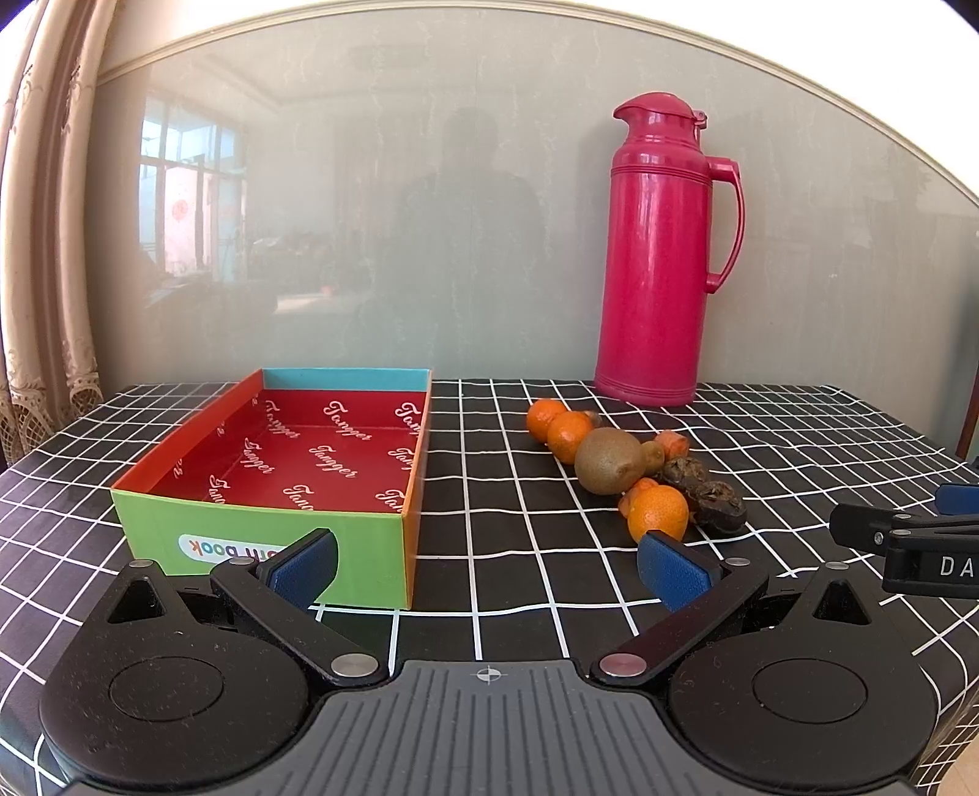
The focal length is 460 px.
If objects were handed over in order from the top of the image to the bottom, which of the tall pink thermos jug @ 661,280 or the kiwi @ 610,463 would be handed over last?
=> The kiwi
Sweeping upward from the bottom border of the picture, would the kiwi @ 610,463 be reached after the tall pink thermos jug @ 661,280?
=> No
